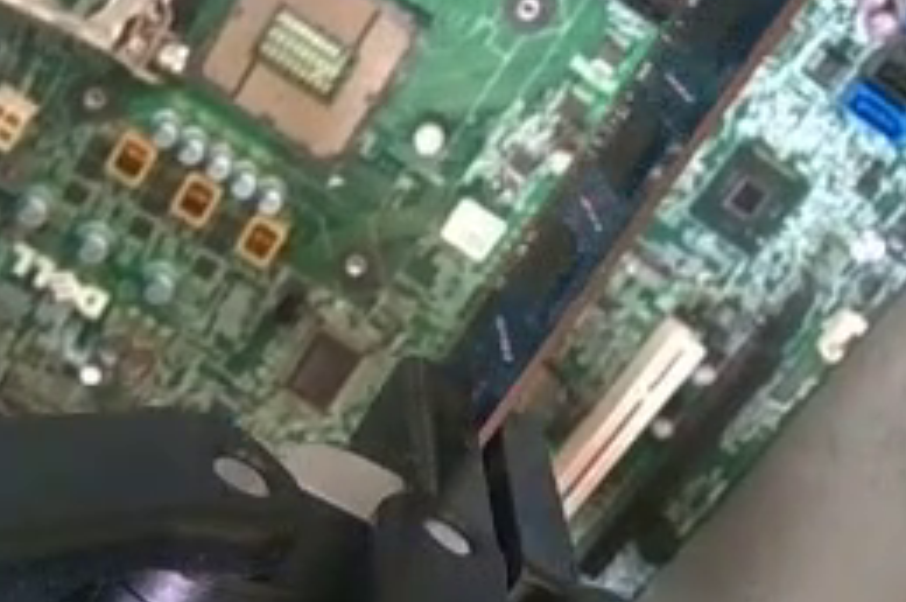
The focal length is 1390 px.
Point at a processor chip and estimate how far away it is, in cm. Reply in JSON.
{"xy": [313, 43], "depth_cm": 32.8}
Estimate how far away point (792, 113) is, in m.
0.34
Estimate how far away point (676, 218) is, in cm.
34.7
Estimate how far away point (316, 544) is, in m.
0.12
